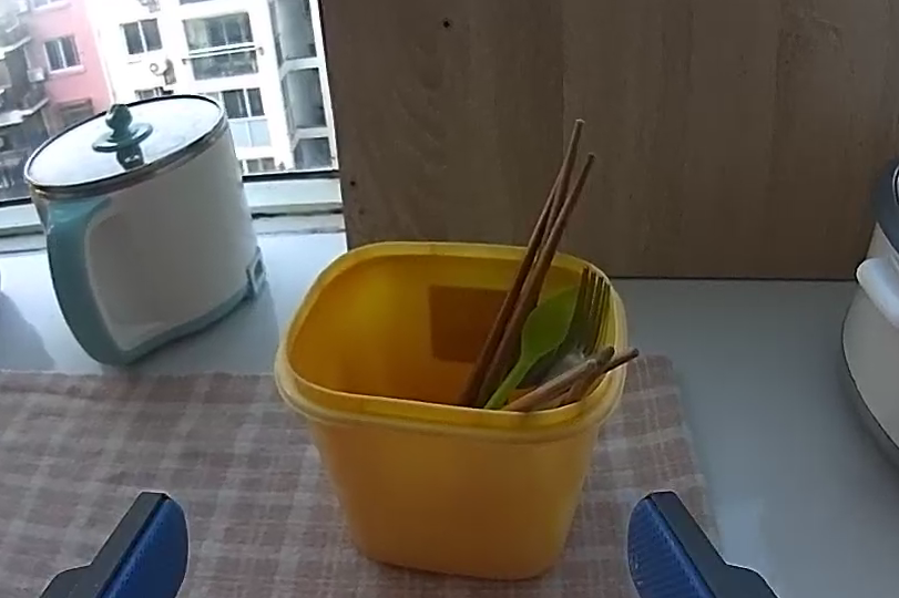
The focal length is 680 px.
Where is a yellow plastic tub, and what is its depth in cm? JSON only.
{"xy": [450, 424], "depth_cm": 24.8}
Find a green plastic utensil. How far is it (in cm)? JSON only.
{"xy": [544, 336], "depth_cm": 32.8}
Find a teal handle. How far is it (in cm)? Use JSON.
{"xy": [77, 274], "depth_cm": 41.6}
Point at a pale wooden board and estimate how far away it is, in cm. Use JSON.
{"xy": [644, 26], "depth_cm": 43.7}
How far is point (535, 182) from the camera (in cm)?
50.7
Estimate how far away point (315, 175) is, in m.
0.67
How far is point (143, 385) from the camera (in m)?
0.48
